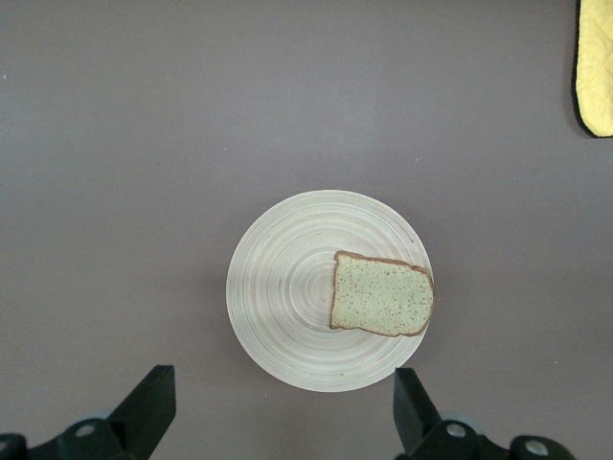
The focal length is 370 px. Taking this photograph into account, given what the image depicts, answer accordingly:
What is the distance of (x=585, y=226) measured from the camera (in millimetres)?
541

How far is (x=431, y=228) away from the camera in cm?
55.2

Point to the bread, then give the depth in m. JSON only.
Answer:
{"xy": [382, 294], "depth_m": 0.521}

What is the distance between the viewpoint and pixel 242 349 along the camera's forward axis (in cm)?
58.3

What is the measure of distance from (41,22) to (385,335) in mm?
664

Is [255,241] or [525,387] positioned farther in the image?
[525,387]

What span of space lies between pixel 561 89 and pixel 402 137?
0.762ft

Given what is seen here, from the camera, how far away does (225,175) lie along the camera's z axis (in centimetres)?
55.0

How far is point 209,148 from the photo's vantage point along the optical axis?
54.5 cm

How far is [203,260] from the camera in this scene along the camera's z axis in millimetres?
567

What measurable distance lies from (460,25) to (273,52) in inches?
10.40

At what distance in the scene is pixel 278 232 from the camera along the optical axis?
0.532 m

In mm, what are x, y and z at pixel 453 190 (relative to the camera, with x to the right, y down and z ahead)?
(211, -65, 543)

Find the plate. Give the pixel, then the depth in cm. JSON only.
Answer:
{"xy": [287, 307], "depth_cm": 55.8}

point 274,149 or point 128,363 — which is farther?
point 128,363

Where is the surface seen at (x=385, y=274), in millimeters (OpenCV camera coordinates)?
(106, 56, 516)

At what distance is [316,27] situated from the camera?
1.703 ft

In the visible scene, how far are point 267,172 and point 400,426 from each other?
0.453 m
